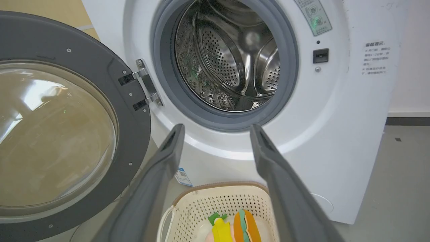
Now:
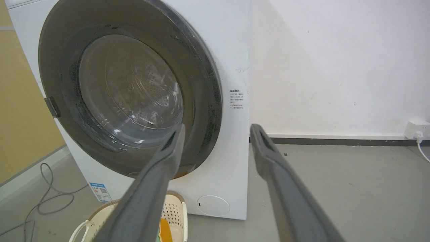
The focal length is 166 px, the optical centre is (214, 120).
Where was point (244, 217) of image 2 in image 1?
[352, 222]
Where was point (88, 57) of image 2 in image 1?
[161, 33]
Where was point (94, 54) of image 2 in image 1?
[167, 28]
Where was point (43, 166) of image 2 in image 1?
hidden
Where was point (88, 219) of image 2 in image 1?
[173, 204]
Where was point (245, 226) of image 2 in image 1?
[349, 231]
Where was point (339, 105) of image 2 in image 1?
out of view
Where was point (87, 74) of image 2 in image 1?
[161, 54]
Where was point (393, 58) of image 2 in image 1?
out of view
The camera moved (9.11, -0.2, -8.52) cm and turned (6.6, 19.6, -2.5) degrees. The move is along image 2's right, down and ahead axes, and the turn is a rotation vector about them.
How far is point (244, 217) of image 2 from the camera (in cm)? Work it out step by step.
In image 1: (352, 222)
Lens distortion: too large to triangulate
Depth by eye ≈ 57.3 cm
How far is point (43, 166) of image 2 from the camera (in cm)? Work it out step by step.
In image 1: hidden, so can't triangulate
Depth by eye ≈ 93.0 cm
